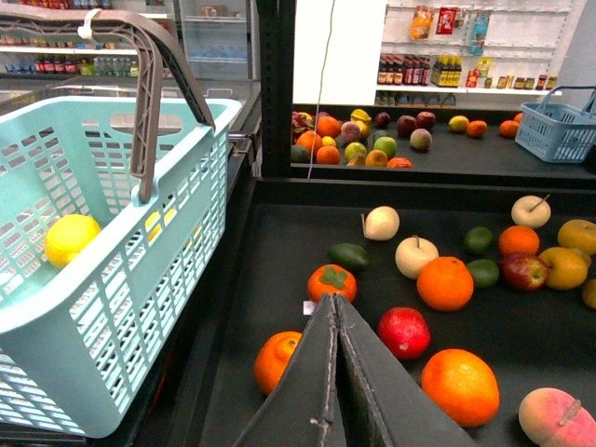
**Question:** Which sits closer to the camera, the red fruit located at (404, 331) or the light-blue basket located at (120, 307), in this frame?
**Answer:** the light-blue basket

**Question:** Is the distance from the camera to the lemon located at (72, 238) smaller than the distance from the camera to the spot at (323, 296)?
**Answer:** No.

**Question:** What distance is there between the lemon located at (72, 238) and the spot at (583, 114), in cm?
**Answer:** roughly 170.5 centimeters

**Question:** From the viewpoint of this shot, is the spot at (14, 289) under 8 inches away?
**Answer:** No.

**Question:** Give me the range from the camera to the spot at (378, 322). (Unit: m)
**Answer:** Estimated at 0.638 meters.

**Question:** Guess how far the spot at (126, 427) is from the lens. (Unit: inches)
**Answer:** 12.5 inches.

